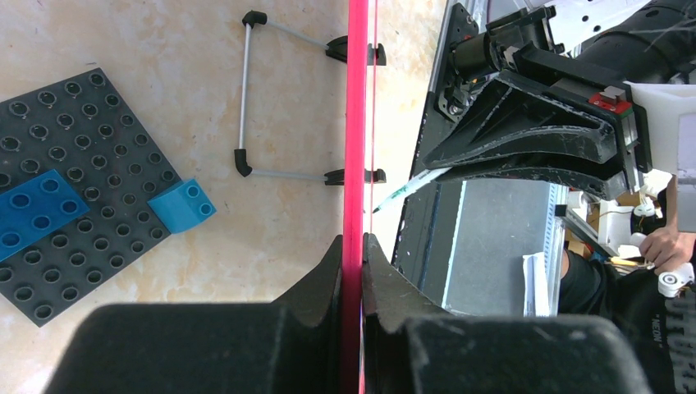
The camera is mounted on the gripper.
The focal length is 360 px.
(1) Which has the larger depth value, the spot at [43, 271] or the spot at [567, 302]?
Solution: the spot at [567, 302]
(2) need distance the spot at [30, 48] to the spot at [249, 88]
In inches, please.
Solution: 6.1 inches
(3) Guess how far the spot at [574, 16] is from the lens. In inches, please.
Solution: 16.9 inches
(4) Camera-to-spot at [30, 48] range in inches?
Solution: 9.2 inches
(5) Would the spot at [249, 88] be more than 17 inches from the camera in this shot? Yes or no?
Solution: no
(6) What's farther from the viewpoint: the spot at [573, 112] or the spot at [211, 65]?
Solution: the spot at [211, 65]
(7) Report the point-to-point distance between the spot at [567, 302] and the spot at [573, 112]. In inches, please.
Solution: 40.6 inches
